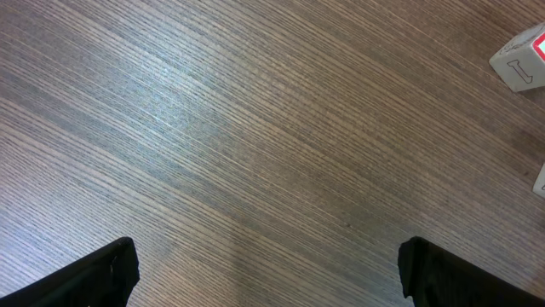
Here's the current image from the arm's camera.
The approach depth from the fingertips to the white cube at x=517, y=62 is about 116 millimetres.
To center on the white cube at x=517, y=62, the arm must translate right.
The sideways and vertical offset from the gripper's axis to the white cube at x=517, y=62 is 159 millimetres right and 47 millimetres up.
